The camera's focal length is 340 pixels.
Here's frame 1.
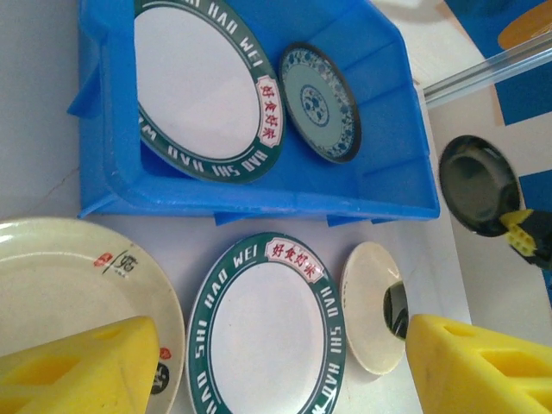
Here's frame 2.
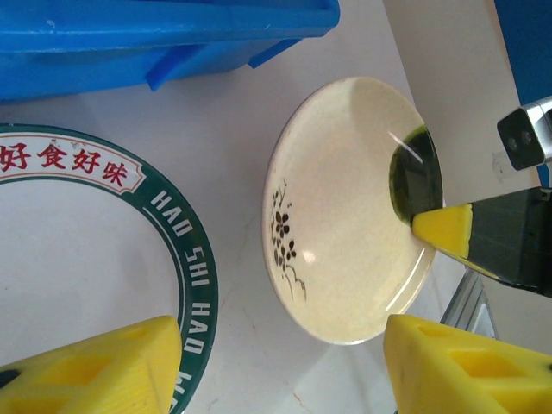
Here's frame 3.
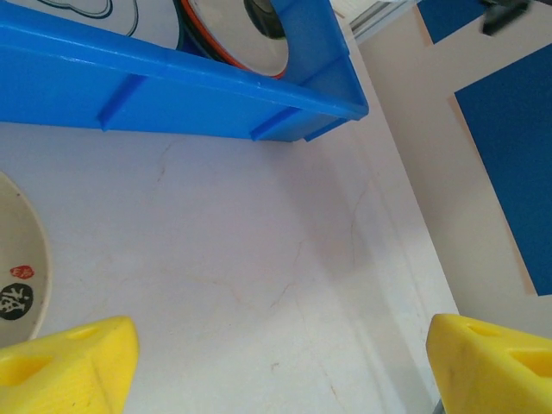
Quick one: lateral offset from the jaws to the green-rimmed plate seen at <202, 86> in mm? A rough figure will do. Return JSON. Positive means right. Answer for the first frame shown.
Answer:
{"right_mm": -64}
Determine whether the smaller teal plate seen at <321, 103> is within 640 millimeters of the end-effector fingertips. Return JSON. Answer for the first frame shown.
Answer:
{"estimate": true}
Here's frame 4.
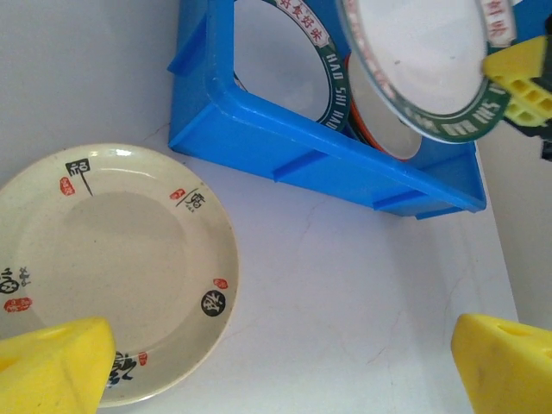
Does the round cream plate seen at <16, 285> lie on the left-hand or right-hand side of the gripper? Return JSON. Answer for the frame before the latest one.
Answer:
{"estimate": "left"}
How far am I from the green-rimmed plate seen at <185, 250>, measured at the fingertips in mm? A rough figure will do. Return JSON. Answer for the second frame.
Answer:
{"estimate_mm": 134}
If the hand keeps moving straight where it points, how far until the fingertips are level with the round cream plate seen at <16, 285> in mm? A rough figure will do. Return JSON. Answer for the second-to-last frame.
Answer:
{"estimate_mm": 65}
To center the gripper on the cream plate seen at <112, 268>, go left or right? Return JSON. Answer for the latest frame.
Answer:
{"estimate": "left"}
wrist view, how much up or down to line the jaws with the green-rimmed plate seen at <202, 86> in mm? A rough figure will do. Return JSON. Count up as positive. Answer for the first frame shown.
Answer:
{"up_mm": 40}
